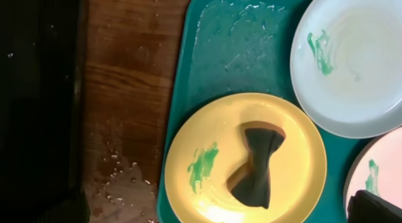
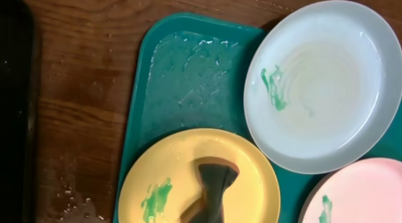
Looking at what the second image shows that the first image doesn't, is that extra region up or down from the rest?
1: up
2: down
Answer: 1: up
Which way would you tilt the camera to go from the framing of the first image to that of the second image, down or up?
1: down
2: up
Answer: 2: up
